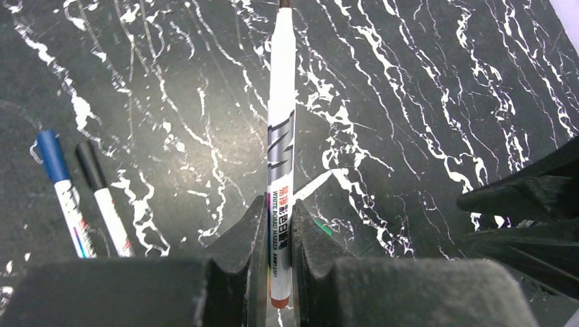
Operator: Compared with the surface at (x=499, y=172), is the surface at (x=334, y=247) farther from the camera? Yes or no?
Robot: No.
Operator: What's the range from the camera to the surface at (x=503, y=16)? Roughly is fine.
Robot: Its depth is about 45 centimetres.
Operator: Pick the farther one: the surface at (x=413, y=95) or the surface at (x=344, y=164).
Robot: It would be the surface at (x=413, y=95).
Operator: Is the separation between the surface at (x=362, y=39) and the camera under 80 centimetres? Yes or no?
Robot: Yes.
